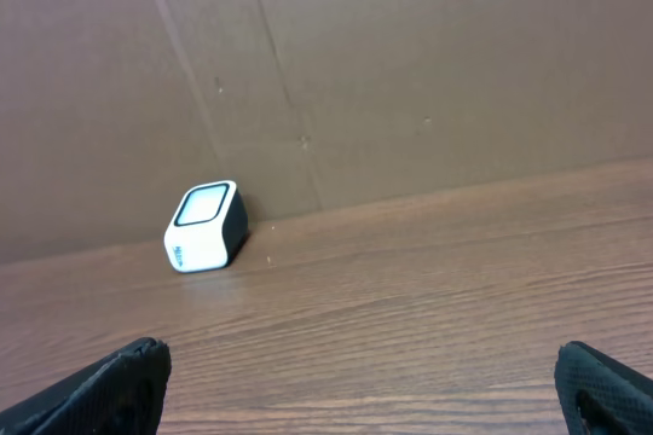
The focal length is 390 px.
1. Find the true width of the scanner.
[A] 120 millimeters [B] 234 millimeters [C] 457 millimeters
A
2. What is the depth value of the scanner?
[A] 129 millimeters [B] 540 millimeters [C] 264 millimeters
B
